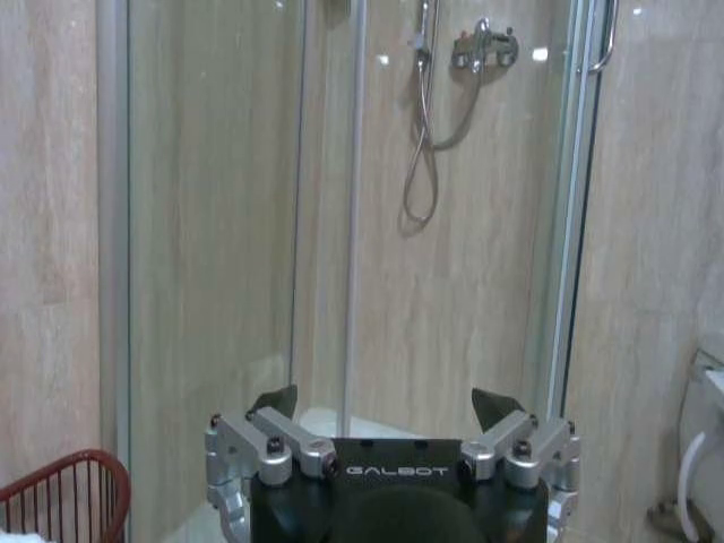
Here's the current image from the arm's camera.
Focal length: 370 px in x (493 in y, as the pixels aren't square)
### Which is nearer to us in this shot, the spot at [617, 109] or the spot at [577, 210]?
the spot at [577, 210]

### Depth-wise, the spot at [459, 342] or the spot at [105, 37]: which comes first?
the spot at [105, 37]

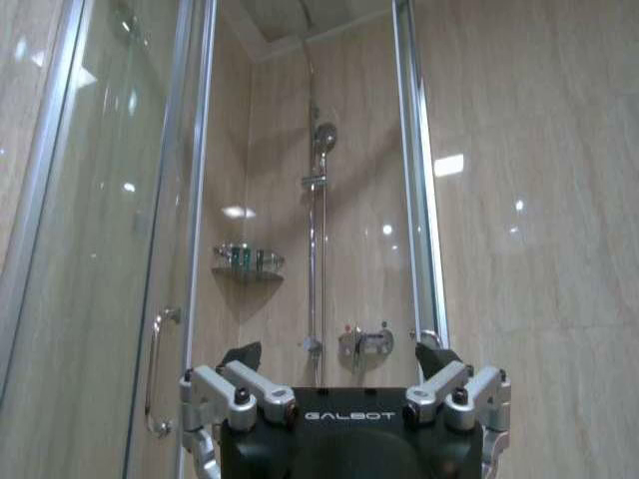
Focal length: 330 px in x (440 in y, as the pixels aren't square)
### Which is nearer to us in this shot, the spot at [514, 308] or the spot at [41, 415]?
the spot at [41, 415]

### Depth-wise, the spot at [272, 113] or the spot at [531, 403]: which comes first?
the spot at [531, 403]

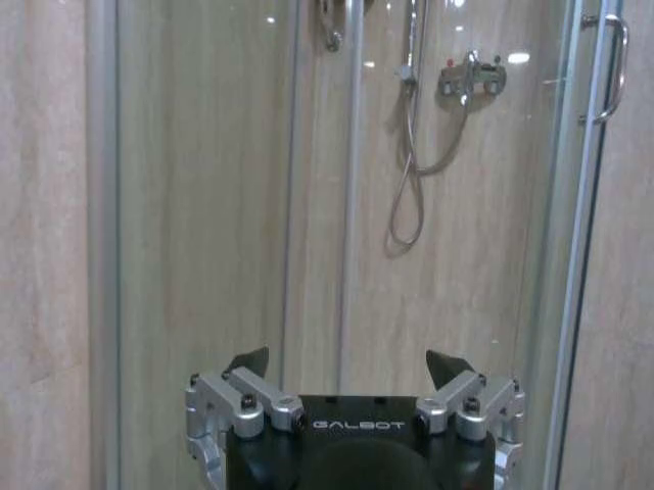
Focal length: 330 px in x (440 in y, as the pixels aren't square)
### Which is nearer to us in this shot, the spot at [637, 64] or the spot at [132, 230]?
the spot at [132, 230]

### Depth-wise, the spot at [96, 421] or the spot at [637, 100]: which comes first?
the spot at [96, 421]

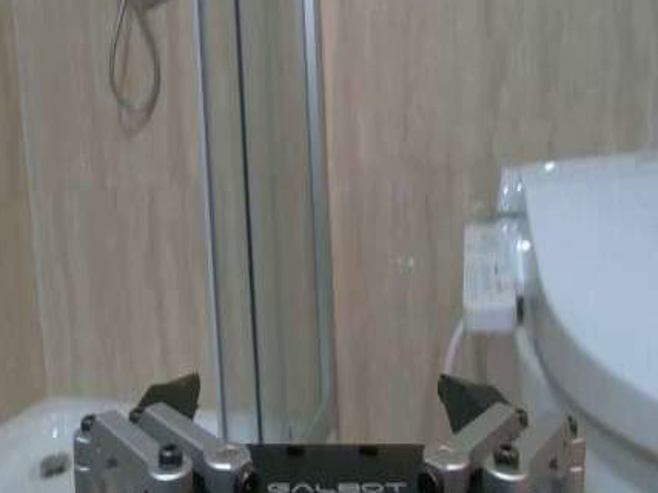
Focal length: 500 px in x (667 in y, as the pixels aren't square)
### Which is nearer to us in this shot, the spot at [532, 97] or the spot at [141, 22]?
the spot at [532, 97]

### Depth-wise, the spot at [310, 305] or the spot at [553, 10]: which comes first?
the spot at [553, 10]

